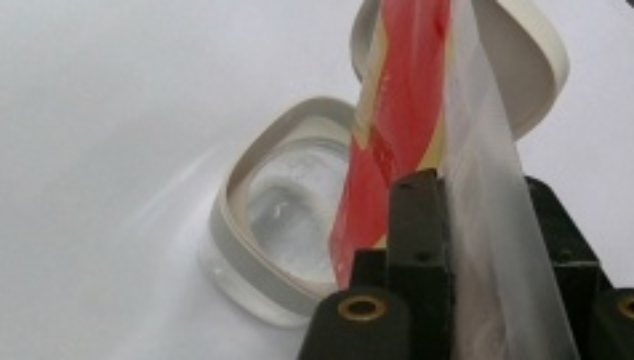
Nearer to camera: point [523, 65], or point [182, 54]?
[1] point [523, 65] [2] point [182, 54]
1
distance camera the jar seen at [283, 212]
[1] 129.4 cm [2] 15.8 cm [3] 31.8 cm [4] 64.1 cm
3
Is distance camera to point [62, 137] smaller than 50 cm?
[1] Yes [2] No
1
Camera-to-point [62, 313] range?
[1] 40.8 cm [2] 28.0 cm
2
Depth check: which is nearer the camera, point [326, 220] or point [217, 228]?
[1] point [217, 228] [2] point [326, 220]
1
